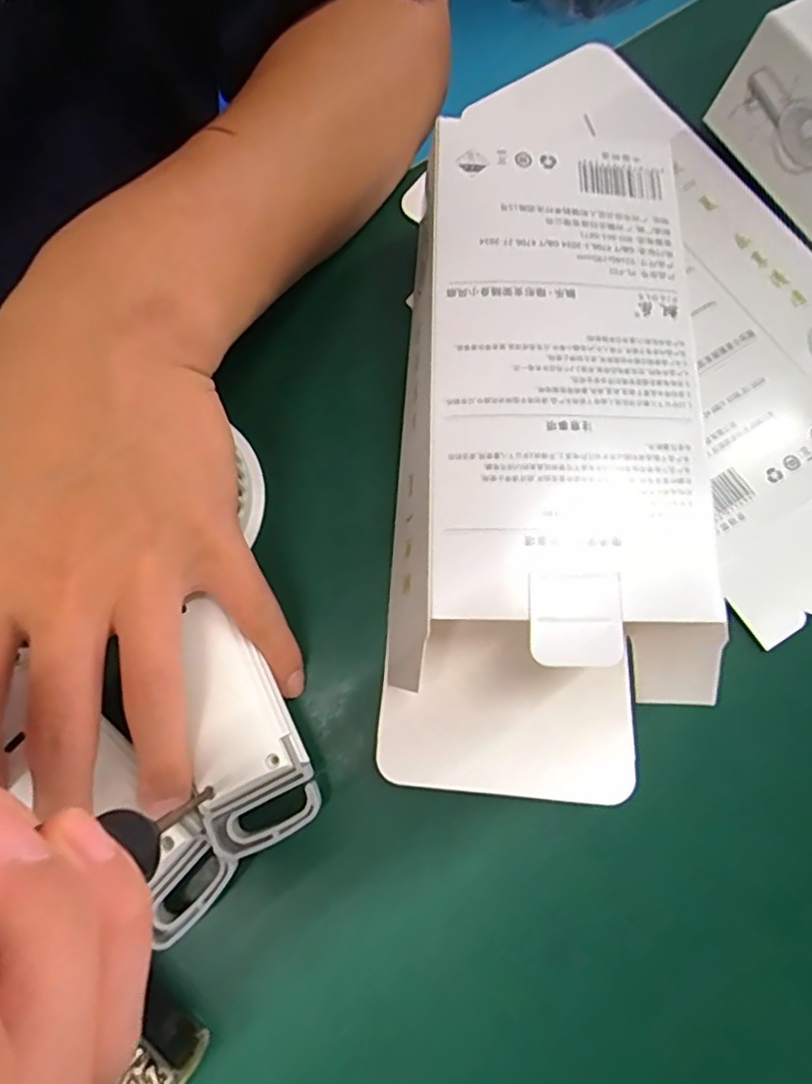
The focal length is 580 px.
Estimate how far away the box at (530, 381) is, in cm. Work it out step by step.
Endpoints: (596, 46), (535, 800)
Real span ≈ 27.6 cm
Span in pixels = √((596 - 535)² + (800 - 46)²) = 756 px
Distance = focal length · real span / span in pixels = 580 · 27.6 / 756 = 21.2 cm
